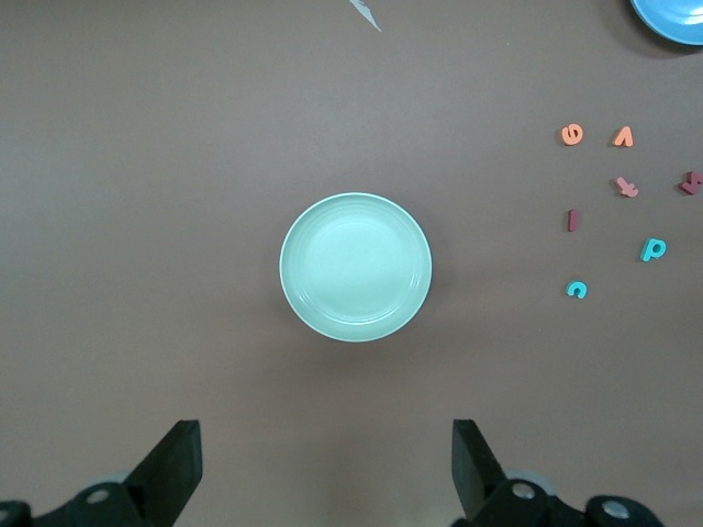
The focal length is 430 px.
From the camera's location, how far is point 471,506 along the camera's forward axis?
0.416ft

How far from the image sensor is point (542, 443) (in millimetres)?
615

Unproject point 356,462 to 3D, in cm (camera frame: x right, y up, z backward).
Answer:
(0.2, -28.8, -62.7)

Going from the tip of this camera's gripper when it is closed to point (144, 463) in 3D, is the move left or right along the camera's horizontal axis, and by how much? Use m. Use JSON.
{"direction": "left", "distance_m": 0.049}

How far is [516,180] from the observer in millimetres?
553

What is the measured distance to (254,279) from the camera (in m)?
0.582

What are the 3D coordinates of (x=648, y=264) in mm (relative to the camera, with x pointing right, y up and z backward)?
(395, 6, -568)

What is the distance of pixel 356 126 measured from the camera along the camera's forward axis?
545 mm

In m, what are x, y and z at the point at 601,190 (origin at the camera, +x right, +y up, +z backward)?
(0.322, 0.102, -0.553)

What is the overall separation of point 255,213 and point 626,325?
53.0 cm

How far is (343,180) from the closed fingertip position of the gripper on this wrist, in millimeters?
431

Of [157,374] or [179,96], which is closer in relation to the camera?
[179,96]

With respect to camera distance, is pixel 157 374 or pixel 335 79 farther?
pixel 157 374

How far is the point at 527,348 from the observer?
592 mm

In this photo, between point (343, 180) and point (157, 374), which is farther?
point (157, 374)

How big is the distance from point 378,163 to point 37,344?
21.51 inches

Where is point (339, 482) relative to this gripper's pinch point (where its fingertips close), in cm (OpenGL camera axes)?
(-1.2, -25.8, -46.9)

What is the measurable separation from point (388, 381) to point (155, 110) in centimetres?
47.9

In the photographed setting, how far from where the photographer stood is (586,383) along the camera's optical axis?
1.964 feet

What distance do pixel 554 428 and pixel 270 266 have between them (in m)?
0.467

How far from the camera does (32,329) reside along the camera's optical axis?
60.1cm

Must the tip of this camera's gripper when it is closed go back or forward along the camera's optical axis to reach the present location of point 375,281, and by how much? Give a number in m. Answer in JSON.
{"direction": "forward", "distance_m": 0.409}

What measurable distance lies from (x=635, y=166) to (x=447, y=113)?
0.834ft

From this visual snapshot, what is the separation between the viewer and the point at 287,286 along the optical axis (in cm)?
56.1

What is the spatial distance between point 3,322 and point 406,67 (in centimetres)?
65.7
